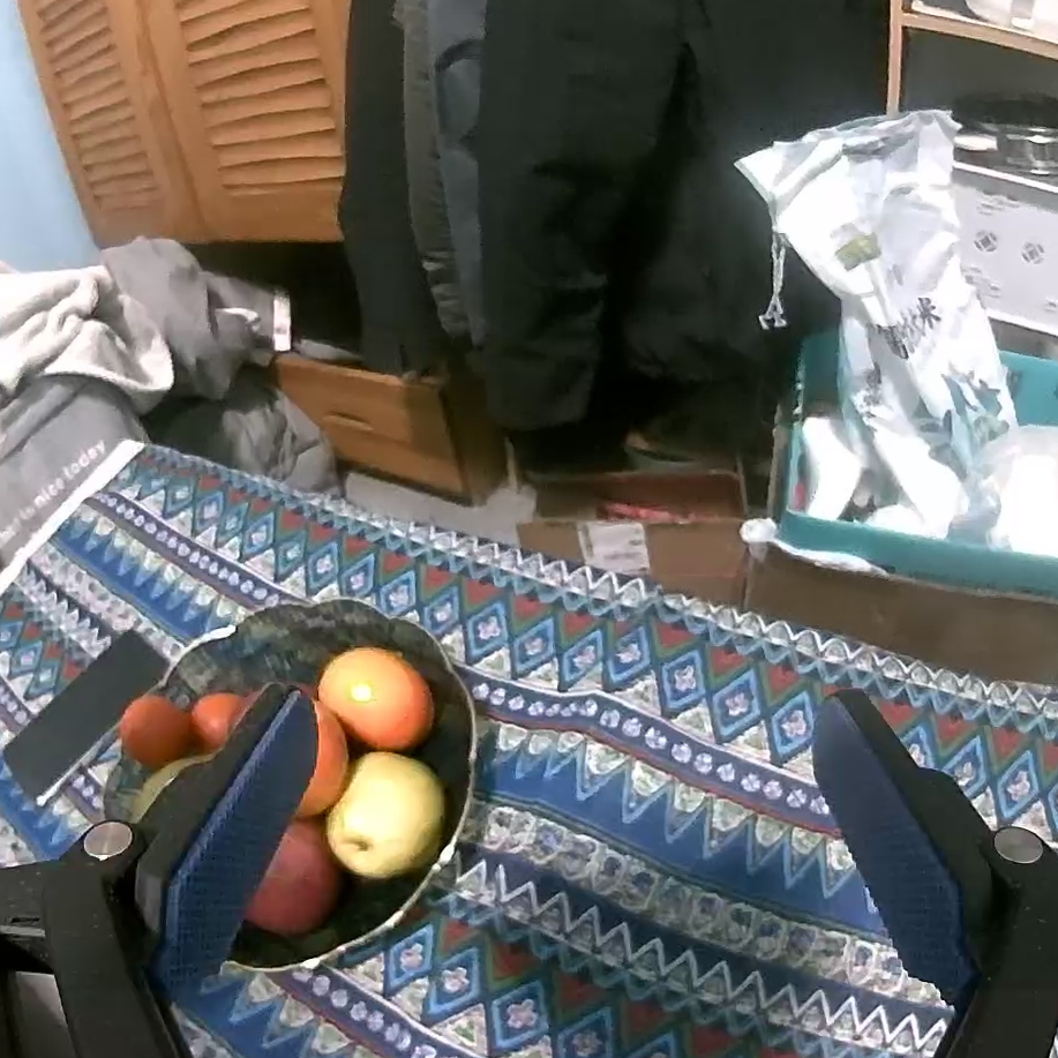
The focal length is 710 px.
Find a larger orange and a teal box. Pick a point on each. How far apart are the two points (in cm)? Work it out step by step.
Larger orange: at (373, 691), depth ≈ 37.6 cm
Teal box: at (1045, 389), depth ≈ 62.2 cm
Gap across the image ≈ 65.6 cm
Depth gap = 62.2 - 37.6 = 24.6 cm
Distance = √(gap across the image² + depth gap²) = √(65.6² + 24.6²) = 70.1 cm
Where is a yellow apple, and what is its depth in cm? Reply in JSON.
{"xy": [385, 822], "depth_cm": 31.5}
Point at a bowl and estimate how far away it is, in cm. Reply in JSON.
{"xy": [290, 645], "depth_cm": 44.5}
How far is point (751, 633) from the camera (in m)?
0.419
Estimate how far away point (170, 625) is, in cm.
50.5
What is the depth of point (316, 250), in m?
1.045
